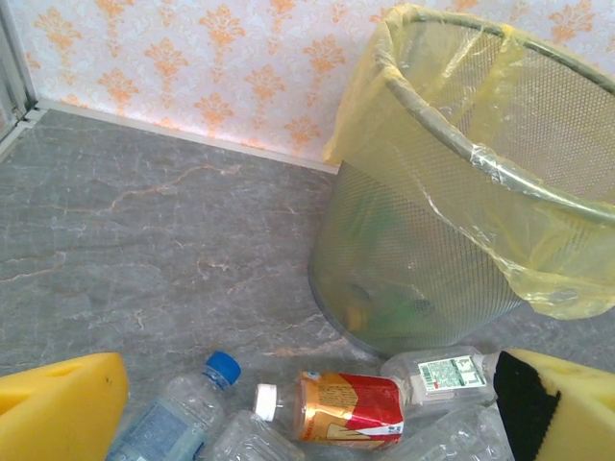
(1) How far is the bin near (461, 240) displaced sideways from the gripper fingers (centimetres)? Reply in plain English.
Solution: Lining my fingers up with the bin near (461, 240) takes a sideways move of 10.1cm right.
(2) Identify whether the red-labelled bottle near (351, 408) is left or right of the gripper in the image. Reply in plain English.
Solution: Aligning the TCP with the red-labelled bottle near (351, 408) requires a shift to the right.
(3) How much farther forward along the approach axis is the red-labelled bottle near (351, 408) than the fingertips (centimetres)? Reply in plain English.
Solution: To be level with the red-labelled bottle near (351, 408), the gripper must still advance 15.8cm.
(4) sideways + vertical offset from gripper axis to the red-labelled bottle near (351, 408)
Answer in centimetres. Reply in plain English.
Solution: In the tool frame, pointing the fingers straight at the red-labelled bottle near (351, 408) calls for a shift of 3.8cm right and 20.9cm down.
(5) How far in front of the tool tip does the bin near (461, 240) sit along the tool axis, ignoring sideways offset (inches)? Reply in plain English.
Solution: Along the gripper's pointing direction, the bin near (461, 240) lies ahead of the fingertips by 6.0in.
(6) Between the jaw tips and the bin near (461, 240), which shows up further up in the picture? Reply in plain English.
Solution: In the picture, the bin near (461, 240) appears further up.
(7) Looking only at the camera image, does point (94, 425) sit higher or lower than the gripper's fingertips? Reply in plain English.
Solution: Point (94, 425) is lower in the camera image.
